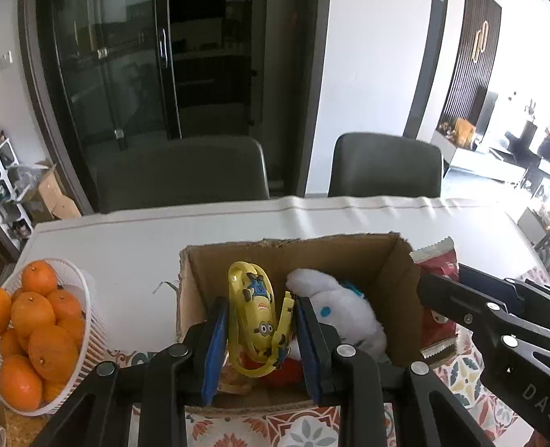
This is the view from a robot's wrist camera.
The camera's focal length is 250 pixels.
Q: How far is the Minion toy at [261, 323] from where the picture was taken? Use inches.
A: The distance between the lens and the Minion toy at [261, 323] is 3.9 inches.
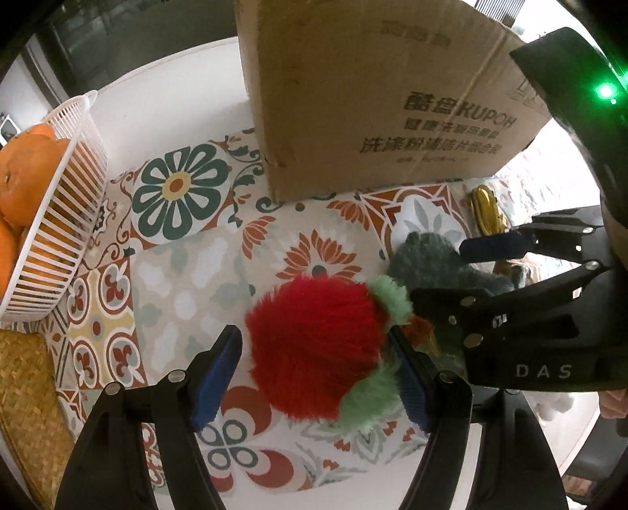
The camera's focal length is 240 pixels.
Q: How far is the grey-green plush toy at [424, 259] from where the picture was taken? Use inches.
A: The distance between the lens and the grey-green plush toy at [424, 259] is 5.9 inches.
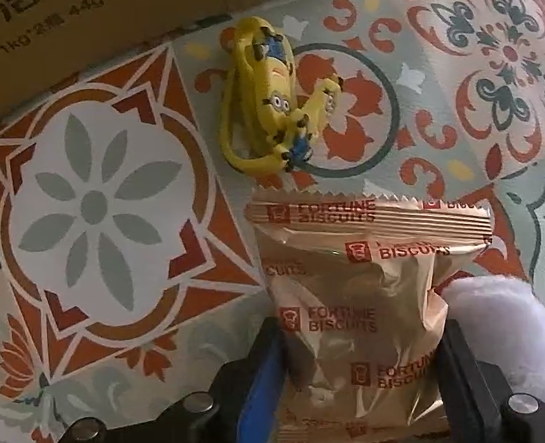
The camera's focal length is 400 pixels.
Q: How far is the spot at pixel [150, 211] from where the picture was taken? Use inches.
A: The distance between the lens and the spot at pixel [150, 211] is 5.2 inches.
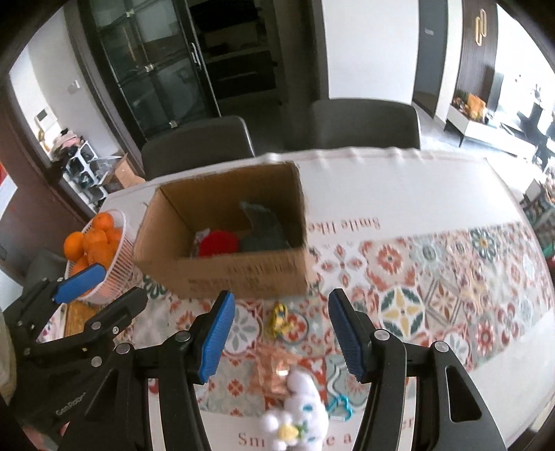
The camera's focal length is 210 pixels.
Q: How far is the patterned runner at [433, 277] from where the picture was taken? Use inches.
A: The distance between the lens and the patterned runner at [433, 277] is 12.4 inches.
